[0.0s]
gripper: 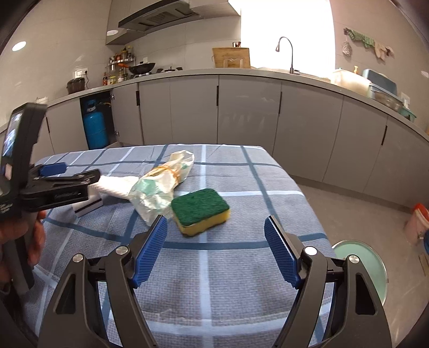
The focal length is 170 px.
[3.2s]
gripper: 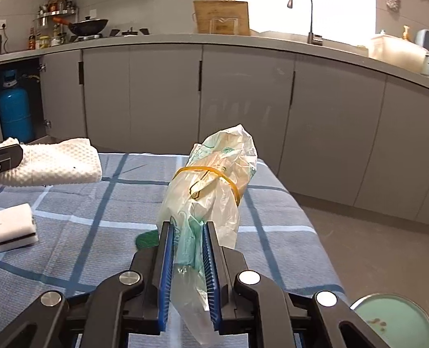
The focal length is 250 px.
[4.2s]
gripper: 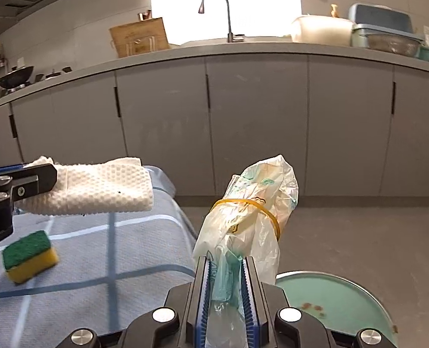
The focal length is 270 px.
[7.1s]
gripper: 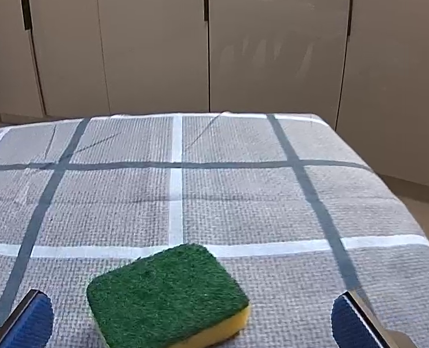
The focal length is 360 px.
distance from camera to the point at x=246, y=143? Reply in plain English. 34.8 cm.
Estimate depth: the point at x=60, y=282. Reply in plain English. That's 19.8 cm.
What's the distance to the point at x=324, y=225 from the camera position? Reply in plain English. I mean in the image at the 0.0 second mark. I'd say 80.8 cm.
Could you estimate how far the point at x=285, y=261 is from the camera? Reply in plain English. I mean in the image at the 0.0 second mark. Close to 7.5 cm.
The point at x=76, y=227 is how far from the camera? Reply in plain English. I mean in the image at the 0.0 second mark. Roughly 18.3 cm from the viewpoint.
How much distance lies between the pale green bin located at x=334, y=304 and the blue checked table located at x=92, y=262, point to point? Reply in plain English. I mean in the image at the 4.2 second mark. 34.1 cm
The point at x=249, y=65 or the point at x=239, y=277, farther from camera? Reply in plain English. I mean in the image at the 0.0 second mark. The more distant is the point at x=249, y=65.
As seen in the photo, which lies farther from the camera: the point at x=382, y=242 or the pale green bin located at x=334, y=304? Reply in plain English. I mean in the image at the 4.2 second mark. My answer is the point at x=382, y=242.
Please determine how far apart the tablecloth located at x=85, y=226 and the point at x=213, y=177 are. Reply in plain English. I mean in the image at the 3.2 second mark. Roughly 22.6 cm.
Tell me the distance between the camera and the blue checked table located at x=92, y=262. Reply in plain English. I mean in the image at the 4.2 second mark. Estimated at 26.5 cm.
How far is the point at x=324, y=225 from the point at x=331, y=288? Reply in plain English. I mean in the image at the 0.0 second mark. Estimated: 88.6 cm.
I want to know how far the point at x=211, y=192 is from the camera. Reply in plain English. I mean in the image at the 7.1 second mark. Roughly 27.8 cm.
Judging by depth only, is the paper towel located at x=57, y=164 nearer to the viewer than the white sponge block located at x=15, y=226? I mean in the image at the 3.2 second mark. yes
